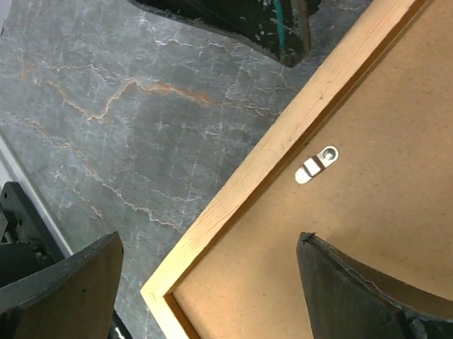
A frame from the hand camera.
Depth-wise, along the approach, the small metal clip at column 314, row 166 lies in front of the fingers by 36mm.
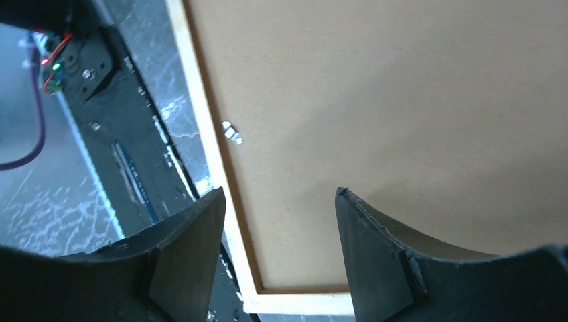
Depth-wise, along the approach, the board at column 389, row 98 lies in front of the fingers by 63mm.
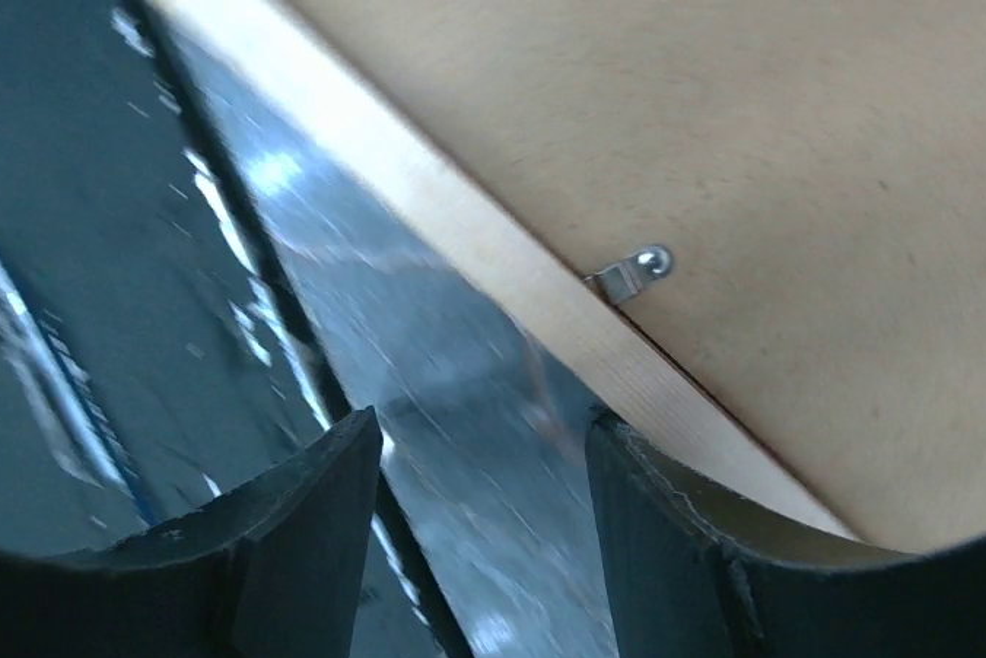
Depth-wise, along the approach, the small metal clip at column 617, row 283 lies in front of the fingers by 21mm.
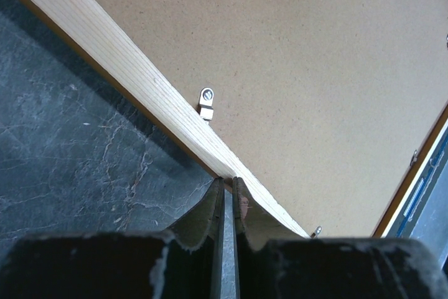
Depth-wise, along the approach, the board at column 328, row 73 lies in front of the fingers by 82mm.
